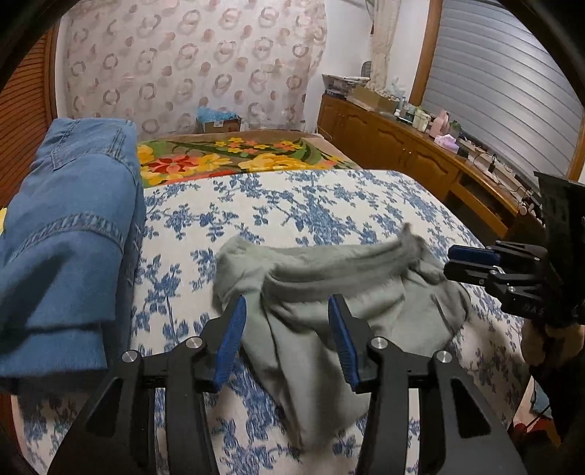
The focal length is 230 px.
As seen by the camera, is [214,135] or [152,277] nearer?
[152,277]

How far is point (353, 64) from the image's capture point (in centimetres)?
163.8

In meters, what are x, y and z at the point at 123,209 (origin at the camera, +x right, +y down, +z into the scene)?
(-0.112, -0.025, 0.125)

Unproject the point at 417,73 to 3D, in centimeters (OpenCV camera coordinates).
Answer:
(108.4, -142.3, 122.4)

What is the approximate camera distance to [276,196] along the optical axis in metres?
0.290

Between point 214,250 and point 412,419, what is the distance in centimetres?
23.1

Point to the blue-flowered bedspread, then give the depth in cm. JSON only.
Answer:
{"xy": [293, 205], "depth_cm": 28.1}

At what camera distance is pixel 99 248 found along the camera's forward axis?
0.307 ft

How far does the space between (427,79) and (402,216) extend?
6.220ft

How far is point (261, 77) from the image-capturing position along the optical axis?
1.523 meters

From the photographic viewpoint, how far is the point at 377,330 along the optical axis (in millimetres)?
146

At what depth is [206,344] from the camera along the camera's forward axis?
7.4cm

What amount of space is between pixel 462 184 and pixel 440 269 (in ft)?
4.089

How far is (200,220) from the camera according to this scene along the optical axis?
0.776ft

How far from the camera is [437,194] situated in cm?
114.5

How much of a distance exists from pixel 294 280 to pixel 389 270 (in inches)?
3.23

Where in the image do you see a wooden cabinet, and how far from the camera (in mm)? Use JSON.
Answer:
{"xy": [421, 154], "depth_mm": 1171}

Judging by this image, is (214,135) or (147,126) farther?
(147,126)

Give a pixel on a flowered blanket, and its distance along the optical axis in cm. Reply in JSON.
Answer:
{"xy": [233, 157], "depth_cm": 98.0}

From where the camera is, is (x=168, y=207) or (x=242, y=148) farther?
(x=242, y=148)
